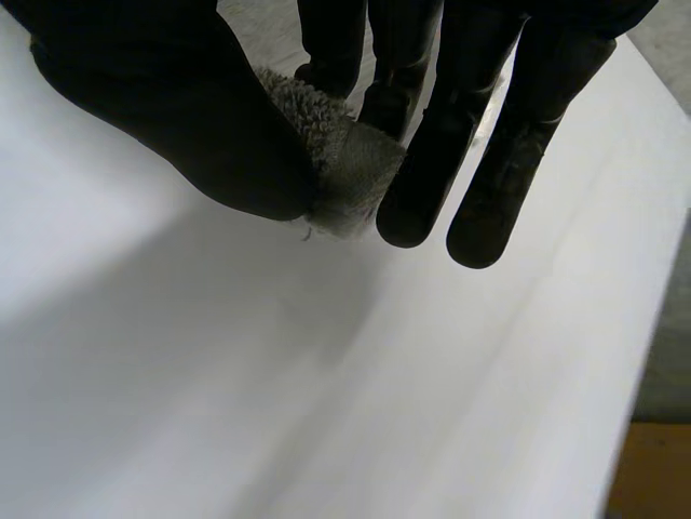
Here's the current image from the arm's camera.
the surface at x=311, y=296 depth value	21.2 cm
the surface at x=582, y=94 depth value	45.4 cm
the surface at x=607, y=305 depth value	35.7 cm
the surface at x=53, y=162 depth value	16.3 cm
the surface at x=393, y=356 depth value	23.3 cm
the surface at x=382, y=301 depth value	23.6 cm
